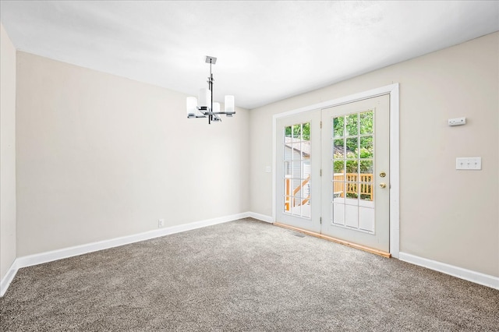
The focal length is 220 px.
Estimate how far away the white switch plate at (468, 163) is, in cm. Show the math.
Edges: (455, 163), (481, 163)
Real size ~ 27.2 cm
Apparent size = 481 - 455 = 26 px
Depth = focal length * real size / apparent size = 220 * 27.2 / 26 = 230.2 cm
